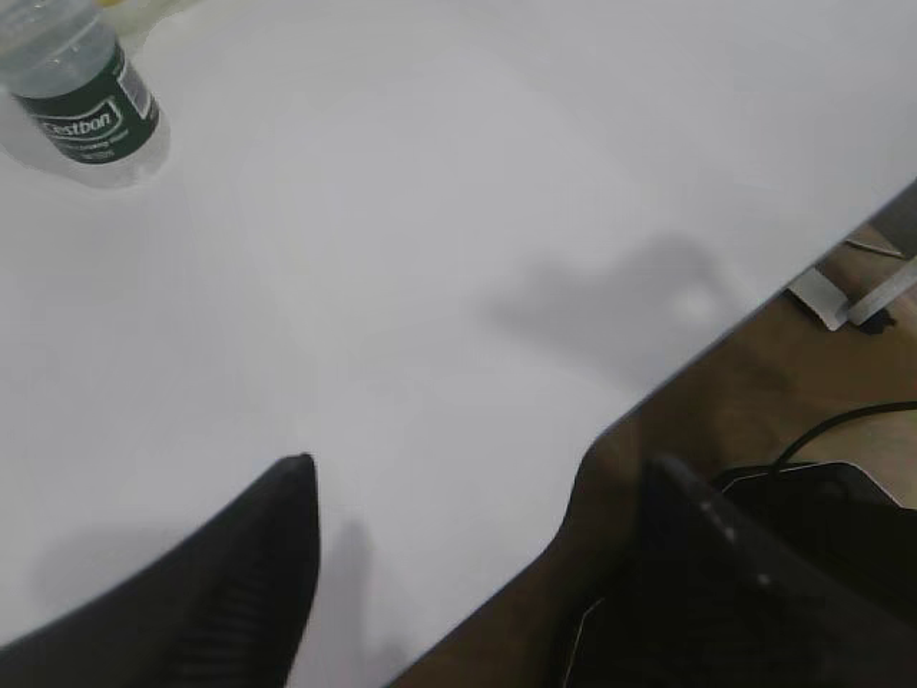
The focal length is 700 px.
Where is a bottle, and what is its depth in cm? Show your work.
Location: (68, 72)
Endpoints: (30, 115), (124, 57)
Span in the image = √((124 − 30)² + (115 − 57)²) = 110 px
Physical span ≈ 5.4 cm
Depth = focal length × physical span / span in the image = 700 × 5.4 / 110 = 34.4 cm
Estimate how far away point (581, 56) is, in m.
0.45
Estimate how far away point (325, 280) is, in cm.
38.2
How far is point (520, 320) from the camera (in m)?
0.37
